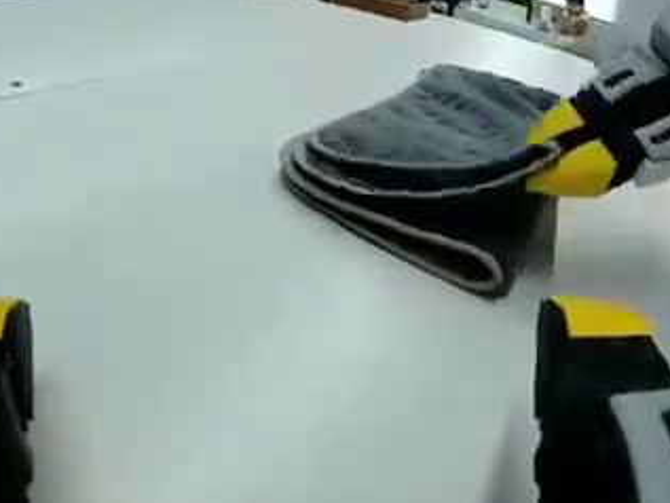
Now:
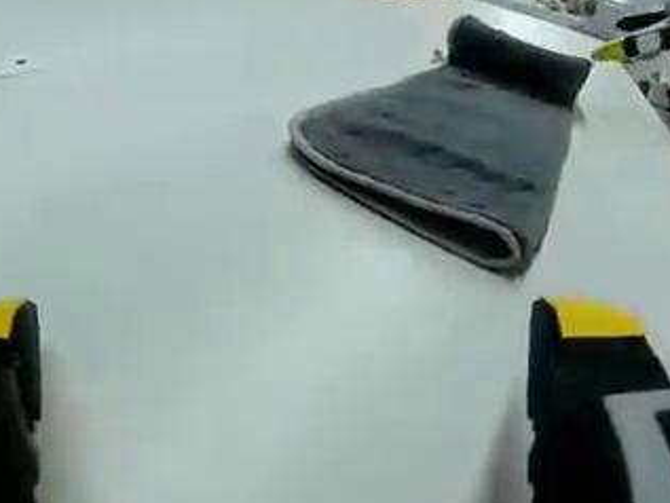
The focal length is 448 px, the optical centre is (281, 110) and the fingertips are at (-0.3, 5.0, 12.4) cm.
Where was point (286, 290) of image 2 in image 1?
[277, 310]
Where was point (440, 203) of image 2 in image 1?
[424, 229]
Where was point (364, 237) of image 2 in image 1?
[352, 261]
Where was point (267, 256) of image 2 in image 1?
[258, 278]
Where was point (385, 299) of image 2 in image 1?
[375, 321]
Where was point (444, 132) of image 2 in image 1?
[432, 157]
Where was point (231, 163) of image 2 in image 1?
[224, 188]
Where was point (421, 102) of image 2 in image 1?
[410, 127]
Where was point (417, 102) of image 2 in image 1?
[406, 127]
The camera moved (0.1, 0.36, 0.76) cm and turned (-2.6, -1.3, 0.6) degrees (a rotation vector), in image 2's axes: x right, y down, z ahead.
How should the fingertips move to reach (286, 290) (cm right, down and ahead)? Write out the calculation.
Same point in image 1: (277, 310)
Lens distortion: too large to triangulate
Estimated depth: about 16.2 cm
Right of the camera: about 0.2 cm
Down from the camera: about 6.9 cm
From the fingertips = (right, down, depth) - fingertips = (0.2, 6.9, 16.2) - (-0.3, 5.0, 12.4) = (0.5, 1.9, 3.8) cm
Between the fingers? no
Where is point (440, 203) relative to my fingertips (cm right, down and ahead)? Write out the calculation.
Same point in image 1: (424, 229)
Lens distortion: small
Without the rotation = (424, 229) rotated by (2.6, 1.3, -0.6) degrees = (435, 207)
Shift in x = 435 - 440 = -5 px, too small to triangulate
Estimated depth: about 20.5 cm
Right of the camera: about 7.7 cm
Down from the camera: about 4.5 cm
From the fingertips = (right, down, depth) - fingertips = (7.7, 4.5, 20.5) - (-0.3, 5.0, 12.4) = (8.0, -0.5, 8.1) cm
Between the fingers? no
